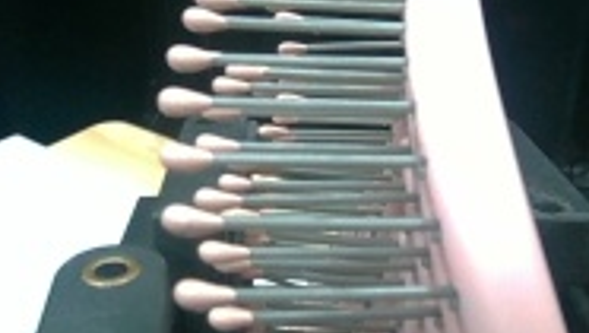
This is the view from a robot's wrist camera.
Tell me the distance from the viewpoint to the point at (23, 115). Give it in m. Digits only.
1.32
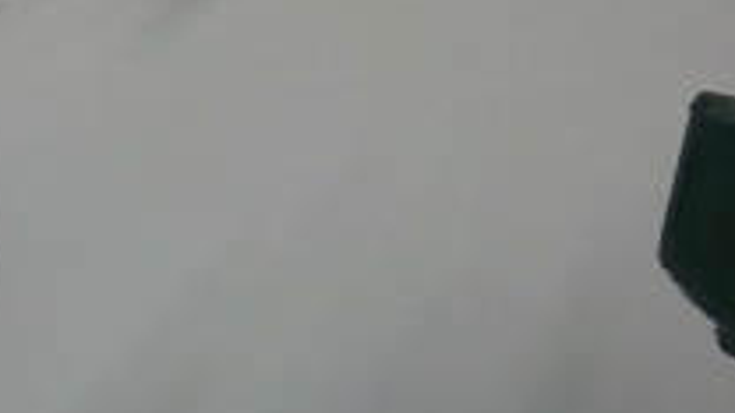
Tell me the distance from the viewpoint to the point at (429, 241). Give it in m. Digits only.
0.18
